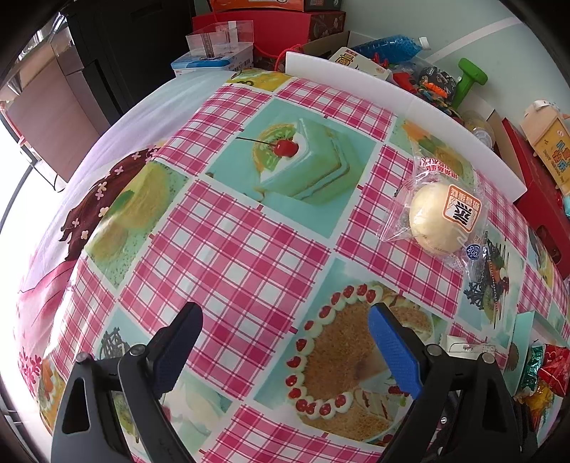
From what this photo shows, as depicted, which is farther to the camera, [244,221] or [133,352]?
[244,221]

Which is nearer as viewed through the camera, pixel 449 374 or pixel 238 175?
pixel 449 374

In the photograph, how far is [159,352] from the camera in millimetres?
68

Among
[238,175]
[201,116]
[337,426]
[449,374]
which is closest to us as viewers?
[449,374]

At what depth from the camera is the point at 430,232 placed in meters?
0.133

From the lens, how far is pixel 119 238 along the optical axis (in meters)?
0.153

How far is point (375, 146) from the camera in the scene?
0.182 metres

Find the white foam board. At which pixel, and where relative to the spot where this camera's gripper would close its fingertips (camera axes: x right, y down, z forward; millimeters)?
(403, 106), offset (152, -211, 77)

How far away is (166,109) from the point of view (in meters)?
0.210

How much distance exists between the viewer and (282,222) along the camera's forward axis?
0.160 meters

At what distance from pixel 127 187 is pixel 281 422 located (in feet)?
0.786

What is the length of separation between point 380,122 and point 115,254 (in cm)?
28.7

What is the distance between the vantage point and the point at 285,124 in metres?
0.186

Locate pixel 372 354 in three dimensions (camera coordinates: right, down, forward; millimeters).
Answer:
(61, 76, 130)

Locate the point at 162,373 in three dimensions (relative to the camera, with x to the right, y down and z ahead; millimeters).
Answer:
(-47, 49, 64)

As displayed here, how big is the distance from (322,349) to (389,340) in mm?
55

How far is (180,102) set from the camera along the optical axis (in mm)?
215

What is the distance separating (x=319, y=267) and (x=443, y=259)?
0.107 meters
